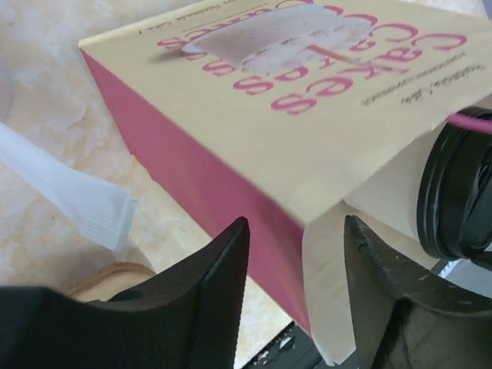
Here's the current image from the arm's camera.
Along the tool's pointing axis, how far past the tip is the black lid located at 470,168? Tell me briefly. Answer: Still 4.0 centimeters.
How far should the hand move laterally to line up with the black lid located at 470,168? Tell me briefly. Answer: 8.7 centimeters to the right, approximately.
